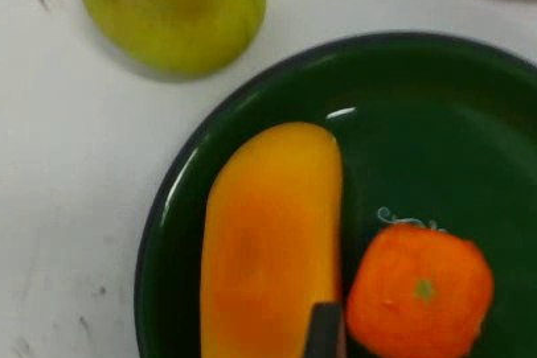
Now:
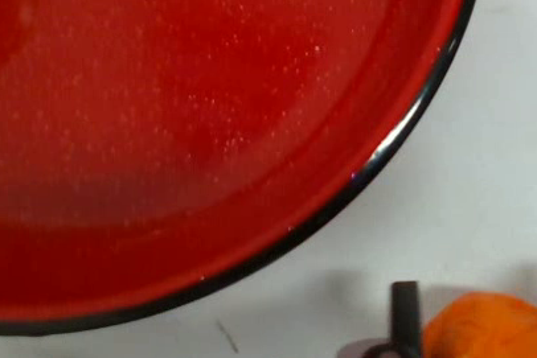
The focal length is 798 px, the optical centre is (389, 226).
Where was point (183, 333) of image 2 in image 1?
out of view
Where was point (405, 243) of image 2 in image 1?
out of view
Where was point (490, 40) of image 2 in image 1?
out of view
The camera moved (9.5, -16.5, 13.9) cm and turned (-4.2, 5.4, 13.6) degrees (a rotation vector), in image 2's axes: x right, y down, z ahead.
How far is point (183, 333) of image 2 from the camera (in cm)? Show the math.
In image 1: out of view, so can't triangulate
Estimated depth ~ 23.6 cm
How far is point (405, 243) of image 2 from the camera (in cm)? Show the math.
In image 1: out of view, so can't triangulate
Estimated depth ~ 23.9 cm
